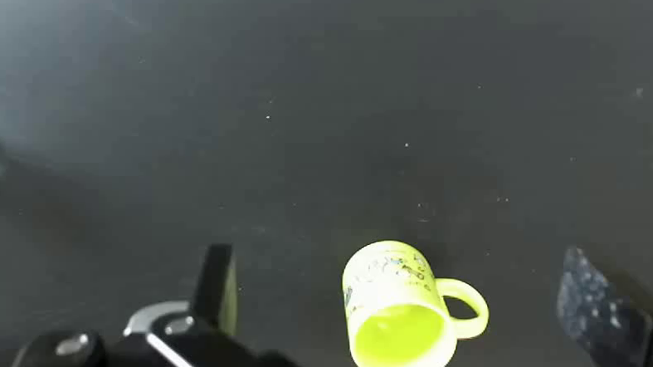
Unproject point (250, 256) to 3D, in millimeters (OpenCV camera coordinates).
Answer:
(-72, 69, 569)

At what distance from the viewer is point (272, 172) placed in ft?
1.752

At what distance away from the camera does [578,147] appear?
0.540 meters

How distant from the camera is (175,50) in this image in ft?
1.589

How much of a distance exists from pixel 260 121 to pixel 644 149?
33.1 cm

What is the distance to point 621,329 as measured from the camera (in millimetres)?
137

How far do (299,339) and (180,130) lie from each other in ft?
0.807

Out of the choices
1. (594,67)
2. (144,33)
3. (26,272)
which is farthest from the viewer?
(26,272)

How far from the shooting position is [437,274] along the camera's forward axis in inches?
23.16

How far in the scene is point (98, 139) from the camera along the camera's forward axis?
1.678 ft

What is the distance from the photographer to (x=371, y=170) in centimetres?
53.9

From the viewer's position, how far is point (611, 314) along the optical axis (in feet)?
0.460

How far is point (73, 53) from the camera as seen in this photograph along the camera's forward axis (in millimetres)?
480

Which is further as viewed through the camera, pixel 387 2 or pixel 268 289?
pixel 268 289

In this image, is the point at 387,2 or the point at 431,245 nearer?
the point at 387,2

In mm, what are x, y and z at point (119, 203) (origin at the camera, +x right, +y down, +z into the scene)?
(-187, 18, 537)

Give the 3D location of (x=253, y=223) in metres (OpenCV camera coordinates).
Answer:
(-0.067, 0.037, 0.554)

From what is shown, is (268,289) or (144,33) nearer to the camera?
(144,33)

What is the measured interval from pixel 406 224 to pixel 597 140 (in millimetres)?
176

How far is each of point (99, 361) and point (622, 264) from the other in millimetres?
588

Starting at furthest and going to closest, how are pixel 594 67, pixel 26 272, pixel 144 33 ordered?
pixel 26 272 > pixel 594 67 > pixel 144 33

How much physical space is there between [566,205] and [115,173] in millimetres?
403

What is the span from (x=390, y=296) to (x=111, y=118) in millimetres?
274
